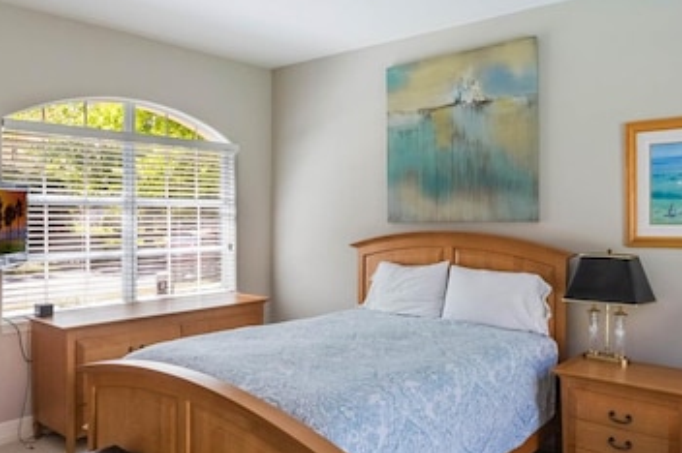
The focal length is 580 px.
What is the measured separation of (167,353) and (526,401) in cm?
182

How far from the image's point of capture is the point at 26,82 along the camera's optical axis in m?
3.82

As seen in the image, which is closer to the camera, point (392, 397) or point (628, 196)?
point (392, 397)

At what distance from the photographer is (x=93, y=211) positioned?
13.8ft

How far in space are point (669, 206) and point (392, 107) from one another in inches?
80.7

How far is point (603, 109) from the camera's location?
136 inches

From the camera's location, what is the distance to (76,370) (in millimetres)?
3445

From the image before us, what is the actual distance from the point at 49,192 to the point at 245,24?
175 cm

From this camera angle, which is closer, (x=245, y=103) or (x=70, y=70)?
(x=70, y=70)

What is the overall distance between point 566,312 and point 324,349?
5.28 feet

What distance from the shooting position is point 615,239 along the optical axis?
3.41 meters

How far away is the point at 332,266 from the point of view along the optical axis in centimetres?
490

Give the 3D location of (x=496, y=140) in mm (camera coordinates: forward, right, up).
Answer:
(3891, 1051, 580)

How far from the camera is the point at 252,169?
522cm

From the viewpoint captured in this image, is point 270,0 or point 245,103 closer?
point 270,0

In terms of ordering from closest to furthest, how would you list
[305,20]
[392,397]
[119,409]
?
[392,397] → [119,409] → [305,20]

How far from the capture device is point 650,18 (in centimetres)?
327

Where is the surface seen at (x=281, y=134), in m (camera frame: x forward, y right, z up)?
(5.27, -0.53, 0.83)

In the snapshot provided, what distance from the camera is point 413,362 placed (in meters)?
2.62

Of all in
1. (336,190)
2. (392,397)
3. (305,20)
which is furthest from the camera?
(336,190)

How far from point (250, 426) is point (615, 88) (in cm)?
281

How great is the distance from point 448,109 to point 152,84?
7.32ft

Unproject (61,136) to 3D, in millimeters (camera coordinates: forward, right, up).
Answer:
(4009, -1890, 610)
